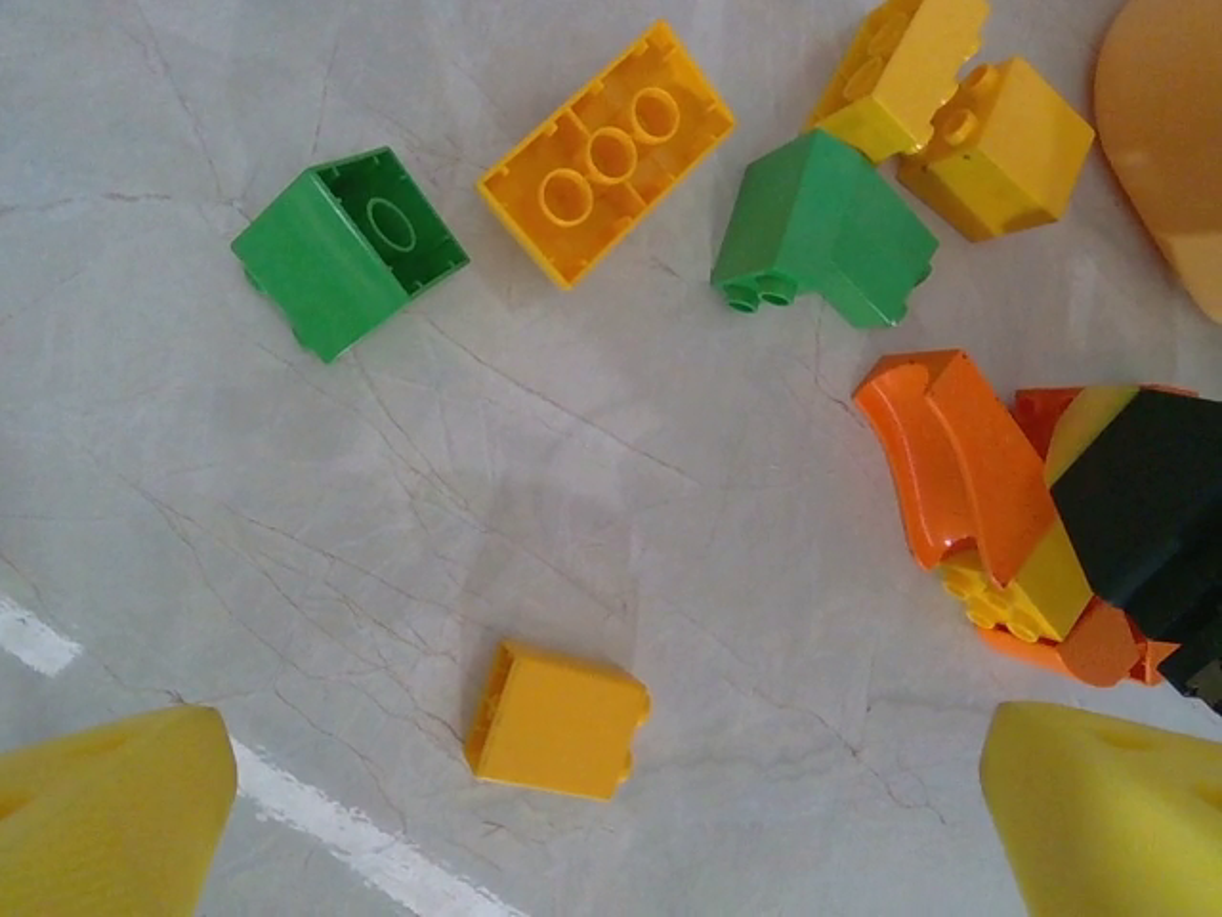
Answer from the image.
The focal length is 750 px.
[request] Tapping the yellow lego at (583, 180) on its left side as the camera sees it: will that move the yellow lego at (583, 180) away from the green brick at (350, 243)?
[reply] yes
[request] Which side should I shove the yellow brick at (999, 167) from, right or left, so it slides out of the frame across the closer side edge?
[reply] left
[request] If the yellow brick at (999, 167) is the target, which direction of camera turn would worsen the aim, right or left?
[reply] left
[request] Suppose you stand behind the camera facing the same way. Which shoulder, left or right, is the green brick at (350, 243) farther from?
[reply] right
